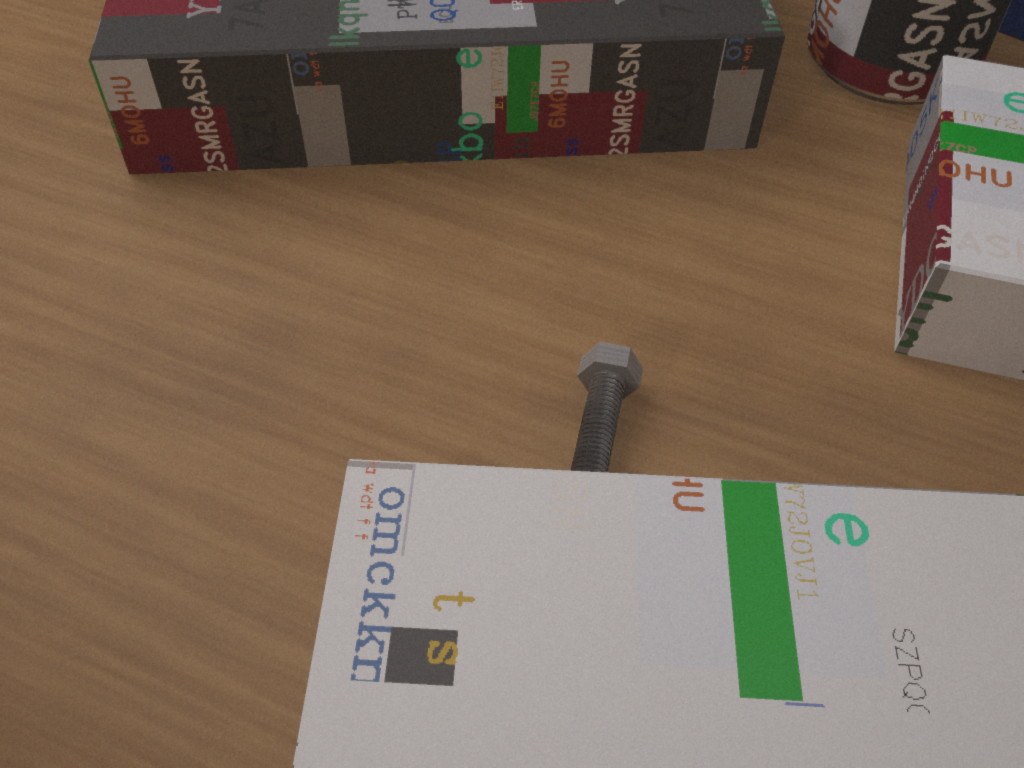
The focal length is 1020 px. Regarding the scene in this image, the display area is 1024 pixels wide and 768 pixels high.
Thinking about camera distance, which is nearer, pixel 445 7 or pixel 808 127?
pixel 445 7

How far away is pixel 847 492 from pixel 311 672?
10.1 cm

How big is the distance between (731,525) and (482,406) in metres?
0.072

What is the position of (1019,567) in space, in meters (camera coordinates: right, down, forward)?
(0.089, 0.032, 0.180)

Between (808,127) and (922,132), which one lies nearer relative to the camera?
(922,132)

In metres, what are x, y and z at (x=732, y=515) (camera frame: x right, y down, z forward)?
(0.040, 0.024, 0.185)

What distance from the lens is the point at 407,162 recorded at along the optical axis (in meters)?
0.287

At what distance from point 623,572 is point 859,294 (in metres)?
0.120

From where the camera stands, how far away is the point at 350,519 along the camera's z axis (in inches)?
7.23

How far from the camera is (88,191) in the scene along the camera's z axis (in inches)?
10.97

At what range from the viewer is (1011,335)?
232mm

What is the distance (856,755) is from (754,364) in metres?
0.106

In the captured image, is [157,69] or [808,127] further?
[808,127]

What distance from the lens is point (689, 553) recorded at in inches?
7.10

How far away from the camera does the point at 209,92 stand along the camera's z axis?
0.864 feet

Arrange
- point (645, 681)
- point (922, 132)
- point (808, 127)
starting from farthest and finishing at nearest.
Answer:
point (808, 127) > point (922, 132) > point (645, 681)

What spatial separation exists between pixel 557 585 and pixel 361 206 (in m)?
0.139

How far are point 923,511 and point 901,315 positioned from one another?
0.249 feet

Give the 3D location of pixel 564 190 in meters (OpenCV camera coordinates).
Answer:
(0.014, -0.053, 0.282)

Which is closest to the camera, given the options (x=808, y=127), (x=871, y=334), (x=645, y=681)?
(x=645, y=681)

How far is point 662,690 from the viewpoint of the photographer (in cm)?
16.5

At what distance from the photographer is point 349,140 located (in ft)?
0.916

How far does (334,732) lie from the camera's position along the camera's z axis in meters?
0.160
